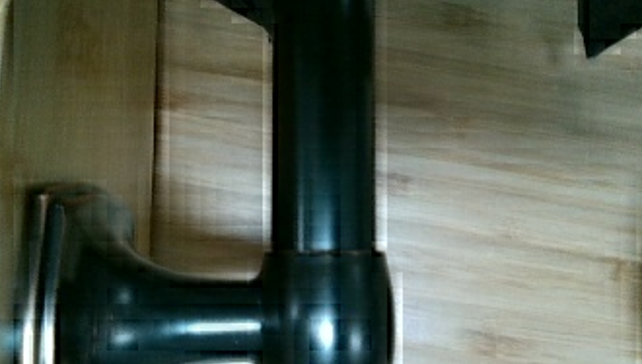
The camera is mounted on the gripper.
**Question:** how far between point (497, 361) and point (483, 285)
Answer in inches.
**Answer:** 0.9 in

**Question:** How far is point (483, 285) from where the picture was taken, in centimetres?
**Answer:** 19.2 cm

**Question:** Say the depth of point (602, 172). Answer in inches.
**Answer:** 7.7 in

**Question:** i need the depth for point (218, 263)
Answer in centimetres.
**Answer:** 18.9 cm

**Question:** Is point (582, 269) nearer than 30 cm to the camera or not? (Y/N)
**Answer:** Y

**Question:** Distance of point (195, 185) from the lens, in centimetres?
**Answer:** 19.0 cm

